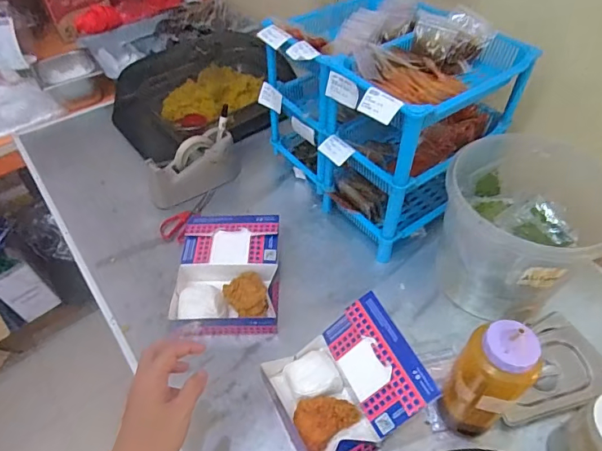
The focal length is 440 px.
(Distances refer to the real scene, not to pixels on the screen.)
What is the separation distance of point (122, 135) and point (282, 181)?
42.0 cm

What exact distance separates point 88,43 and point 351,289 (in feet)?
3.281

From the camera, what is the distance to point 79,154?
104.1cm

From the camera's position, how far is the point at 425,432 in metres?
0.649

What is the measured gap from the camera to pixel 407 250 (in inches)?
34.04

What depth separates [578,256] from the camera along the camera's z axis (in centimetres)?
60.2

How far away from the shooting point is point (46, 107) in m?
1.180

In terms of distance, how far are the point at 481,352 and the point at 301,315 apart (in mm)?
341

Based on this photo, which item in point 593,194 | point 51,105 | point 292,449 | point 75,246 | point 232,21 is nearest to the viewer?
point 292,449

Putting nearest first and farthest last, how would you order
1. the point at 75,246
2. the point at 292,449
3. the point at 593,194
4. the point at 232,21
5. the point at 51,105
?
the point at 292,449, the point at 593,194, the point at 75,246, the point at 51,105, the point at 232,21

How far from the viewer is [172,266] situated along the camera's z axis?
0.853m

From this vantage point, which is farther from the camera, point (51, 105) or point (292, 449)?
point (51, 105)

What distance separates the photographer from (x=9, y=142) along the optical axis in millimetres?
1102

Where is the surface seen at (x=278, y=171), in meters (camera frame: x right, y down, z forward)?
(-0.054, -0.127, 1.037)

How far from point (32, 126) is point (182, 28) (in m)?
0.485

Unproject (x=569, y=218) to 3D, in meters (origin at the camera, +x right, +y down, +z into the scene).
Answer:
(0.458, -0.012, 0.751)

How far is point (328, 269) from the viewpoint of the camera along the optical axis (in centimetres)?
84.8

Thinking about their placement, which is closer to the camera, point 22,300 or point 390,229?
point 390,229

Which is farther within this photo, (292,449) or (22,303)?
(22,303)

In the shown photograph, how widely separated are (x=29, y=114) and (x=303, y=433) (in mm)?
1086

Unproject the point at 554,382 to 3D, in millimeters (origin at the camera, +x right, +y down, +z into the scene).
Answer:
(394, 244, 683)

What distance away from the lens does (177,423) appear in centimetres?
45.9

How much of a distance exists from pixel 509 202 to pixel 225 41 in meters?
0.887
